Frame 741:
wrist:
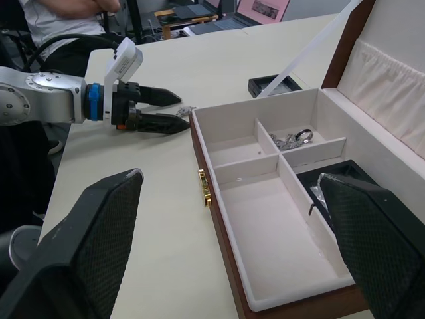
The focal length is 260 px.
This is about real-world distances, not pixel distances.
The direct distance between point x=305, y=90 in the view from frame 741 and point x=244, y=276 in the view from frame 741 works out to 24.2 centimeters.
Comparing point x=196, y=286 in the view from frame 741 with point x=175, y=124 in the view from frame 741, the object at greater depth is point x=175, y=124 in the view from frame 741.
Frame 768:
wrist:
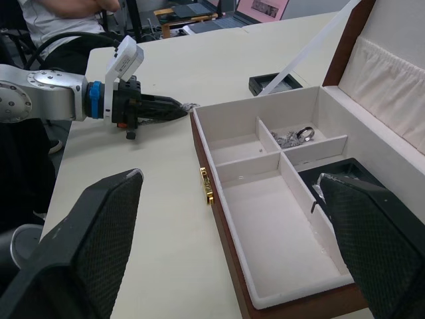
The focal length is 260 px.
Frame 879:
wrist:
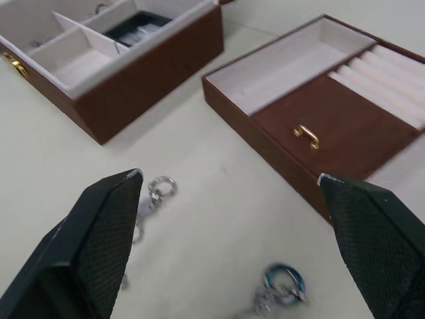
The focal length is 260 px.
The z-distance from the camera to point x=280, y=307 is 14.5 centimeters.
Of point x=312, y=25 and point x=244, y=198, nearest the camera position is point x=244, y=198.
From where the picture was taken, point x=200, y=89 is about 26.2 centimeters away.
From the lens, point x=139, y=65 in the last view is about 21.8 centimeters away.
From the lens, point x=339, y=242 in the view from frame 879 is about 8.8 centimeters away.
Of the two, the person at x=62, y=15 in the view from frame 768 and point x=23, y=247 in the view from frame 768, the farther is the person at x=62, y=15 in the view from frame 768.
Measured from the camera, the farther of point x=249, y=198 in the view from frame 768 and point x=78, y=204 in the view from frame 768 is point x=249, y=198 in the view from frame 768.
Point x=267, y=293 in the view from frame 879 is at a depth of 14.9 centimeters.
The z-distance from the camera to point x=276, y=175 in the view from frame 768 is 28.4 centimeters.
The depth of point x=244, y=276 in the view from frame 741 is 15.9 centimeters.
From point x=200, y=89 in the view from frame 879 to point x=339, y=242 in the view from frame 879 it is 20.7 centimeters.
